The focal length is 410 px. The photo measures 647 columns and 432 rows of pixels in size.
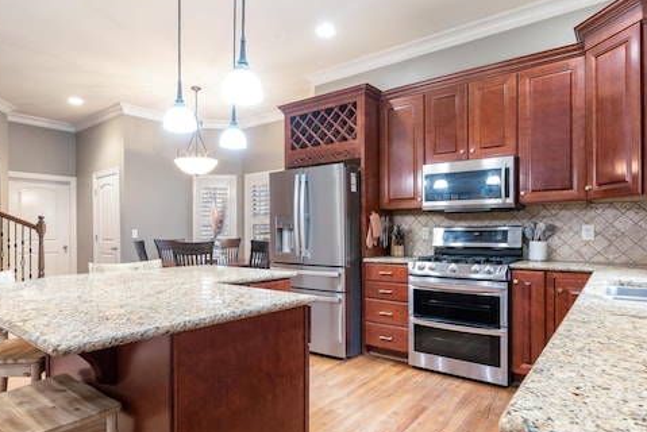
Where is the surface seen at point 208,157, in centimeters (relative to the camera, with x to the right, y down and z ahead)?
(-143, -73, 503)

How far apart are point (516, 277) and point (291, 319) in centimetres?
208

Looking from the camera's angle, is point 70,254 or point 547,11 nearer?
point 547,11

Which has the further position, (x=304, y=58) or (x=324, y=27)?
(x=304, y=58)

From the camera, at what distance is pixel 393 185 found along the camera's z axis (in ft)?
12.5

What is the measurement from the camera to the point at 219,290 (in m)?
1.62

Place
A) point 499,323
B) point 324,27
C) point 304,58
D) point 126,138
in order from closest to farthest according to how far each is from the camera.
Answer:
point 499,323 → point 324,27 → point 304,58 → point 126,138

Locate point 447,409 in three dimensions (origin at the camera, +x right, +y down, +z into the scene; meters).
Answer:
(0.79, 1.24, 2.60)

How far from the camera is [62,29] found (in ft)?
11.5

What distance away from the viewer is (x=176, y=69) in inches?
172

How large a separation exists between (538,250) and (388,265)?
116 centimetres

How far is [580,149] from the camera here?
9.75 feet

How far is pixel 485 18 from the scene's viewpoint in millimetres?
3498

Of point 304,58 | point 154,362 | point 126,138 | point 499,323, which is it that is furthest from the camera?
point 126,138

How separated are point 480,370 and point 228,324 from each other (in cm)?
241

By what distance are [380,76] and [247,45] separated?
4.38ft

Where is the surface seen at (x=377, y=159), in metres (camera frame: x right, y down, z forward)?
(0.50, -0.53, 3.91)

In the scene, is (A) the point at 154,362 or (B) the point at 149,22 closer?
(A) the point at 154,362

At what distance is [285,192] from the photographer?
13.0 feet

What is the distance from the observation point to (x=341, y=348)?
356 cm

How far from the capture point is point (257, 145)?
6.18 meters

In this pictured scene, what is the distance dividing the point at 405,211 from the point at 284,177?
4.05 ft

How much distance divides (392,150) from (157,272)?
238cm
